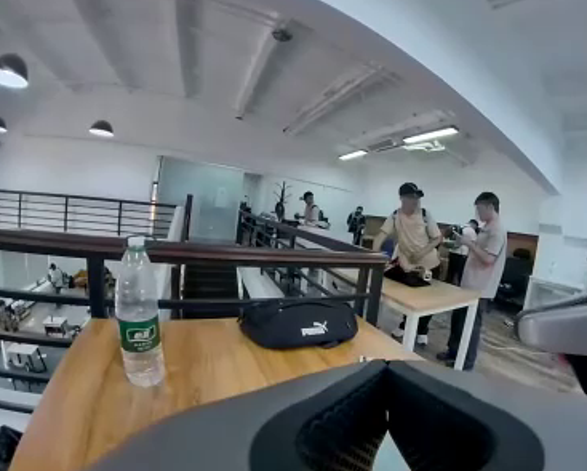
(1) What distance separates point 475,305 from the camera, in cm? Digits only.
Solution: 142
(2) Camera-wise, point 560,68 or point 451,188, which is closer?
Solution: point 560,68
(3) What distance is point 335,364 from the camera at, in cm? Digits only.
Solution: 63
(4) Which is farther out, point 575,117 or point 208,249?
Solution: point 575,117
(5) What distance separates point 531,284 from the camera, in cm? Digits only.
Solution: 236
(6) Determine the distance from point 575,117 to point 560,68. (Unit: cm) Digits only.
Solution: 117
(7) Distance between point 451,188 and point 475,305 please
(Unit: cm) Digits only.
Solution: 379
